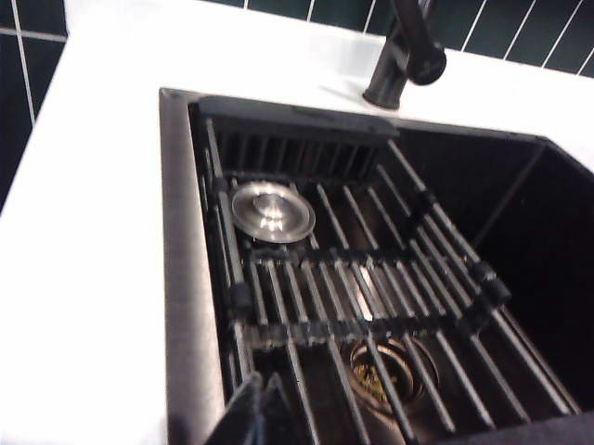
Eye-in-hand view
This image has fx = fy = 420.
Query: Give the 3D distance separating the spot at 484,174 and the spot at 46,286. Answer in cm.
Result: 51
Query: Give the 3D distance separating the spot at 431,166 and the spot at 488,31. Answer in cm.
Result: 23
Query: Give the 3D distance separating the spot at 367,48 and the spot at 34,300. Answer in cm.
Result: 48
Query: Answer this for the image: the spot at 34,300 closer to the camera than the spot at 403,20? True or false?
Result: True.
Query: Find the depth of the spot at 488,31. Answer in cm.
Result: 59
